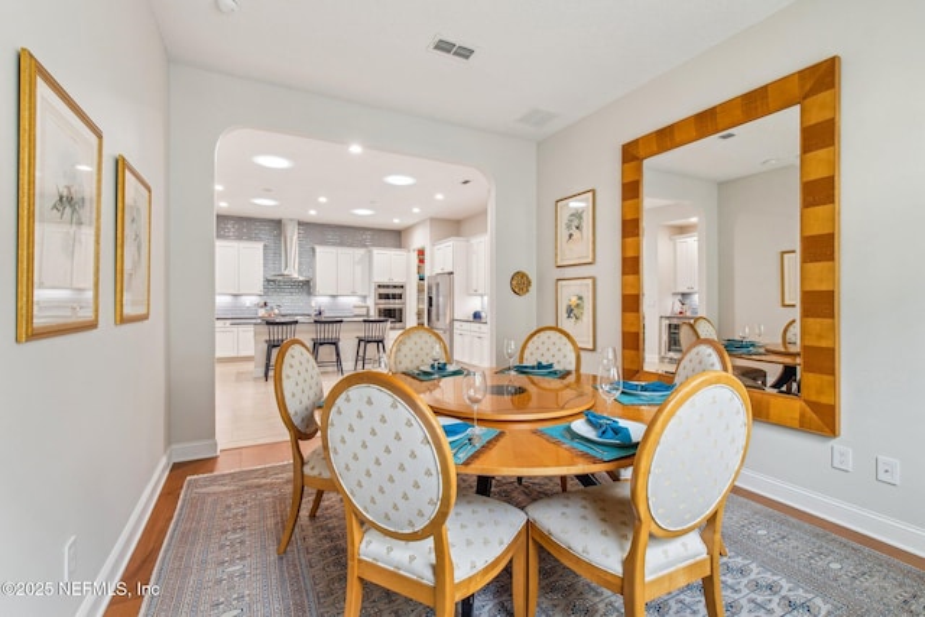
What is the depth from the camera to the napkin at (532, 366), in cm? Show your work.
Opposite edges: (514, 365), (554, 365)
Real span parallel to the image plane ~ 24.6 cm
Span in the image = 554 - 514 = 40 px
Focal length ~ 430 px
Distance = focal length * real span / span in the image = 430 * 24.6 / 40 = 264.4 cm
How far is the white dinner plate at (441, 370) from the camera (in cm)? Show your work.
Opposite edges: (418, 370), (460, 367)
Real span parallel to the image plane ~ 25.3 cm
Span in the image = sqrt((460 - 418)**2 + (370 - 367)**2) = 42 px
Distance = focal length * real span / span in the image = 430 * 25.3 / 42 = 259.0 cm
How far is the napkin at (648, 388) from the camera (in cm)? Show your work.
Opposite edges: (622, 387), (673, 387)
Real span parallel to the image plane ~ 25.4 cm
Span in the image = 673 - 622 = 51 px
Distance = focal length * real span / span in the image = 430 * 25.4 / 51 = 214.2 cm
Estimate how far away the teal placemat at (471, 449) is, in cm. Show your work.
Opposite edges: (453, 461), (500, 430)
Real span parallel to the image plane ~ 18.0 cm
Span in the image = sqrt((500 - 453)**2 + (461 - 430)**2) = 56 px
Distance = focal length * real span / span in the image = 430 * 18.0 / 56 = 138.2 cm
